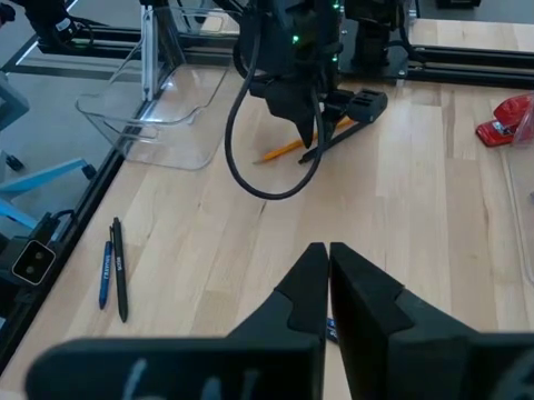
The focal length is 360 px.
If the gripper's shell got scuffed by the black pen located at (x=116, y=221), which side, left or right in the camera's view, would the scuff least likely be on?
(1) left
(2) right
Answer: (2)
If the black pen located at (x=116, y=221) is nudged a bit to the right in the camera view, does the horizontal gap between it and the orange pencil located at (x=282, y=150) shrink?
(1) yes
(2) no
Answer: (1)
With y measured downward from the top of the image, whose center has the lower y number, the black pen located at (x=116, y=221) or the orange pencil located at (x=282, y=150)?
(1) the orange pencil
(2) the black pen
Answer: (1)
If pixel rows were numbered from the bottom of the photo upward, which of the black pen located at (x=116, y=221) or the orange pencil located at (x=282, y=150) would sit on a lower-numbered row?
(1) the orange pencil
(2) the black pen
Answer: (2)
